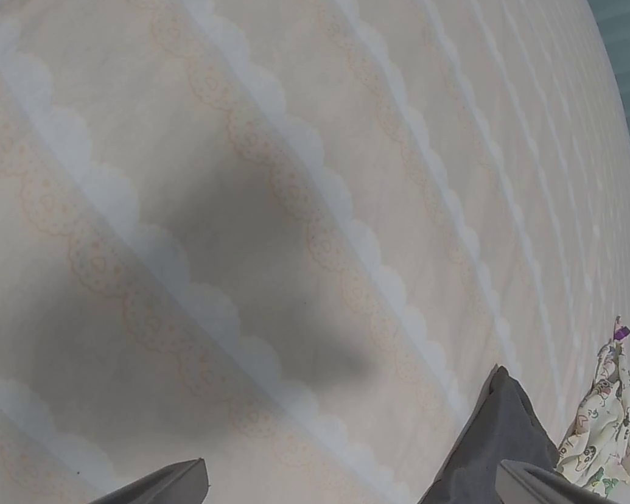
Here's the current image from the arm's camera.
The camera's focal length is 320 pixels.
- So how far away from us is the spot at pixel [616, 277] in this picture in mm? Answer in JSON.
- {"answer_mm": 474}
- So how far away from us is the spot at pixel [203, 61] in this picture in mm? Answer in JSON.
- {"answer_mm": 120}
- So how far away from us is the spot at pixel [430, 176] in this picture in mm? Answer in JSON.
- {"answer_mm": 181}
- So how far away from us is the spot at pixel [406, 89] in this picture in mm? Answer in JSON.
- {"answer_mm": 175}
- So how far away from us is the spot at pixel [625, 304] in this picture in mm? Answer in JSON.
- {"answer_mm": 552}
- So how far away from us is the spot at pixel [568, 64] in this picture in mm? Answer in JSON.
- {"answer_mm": 356}
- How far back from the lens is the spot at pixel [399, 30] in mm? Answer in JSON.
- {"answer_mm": 174}
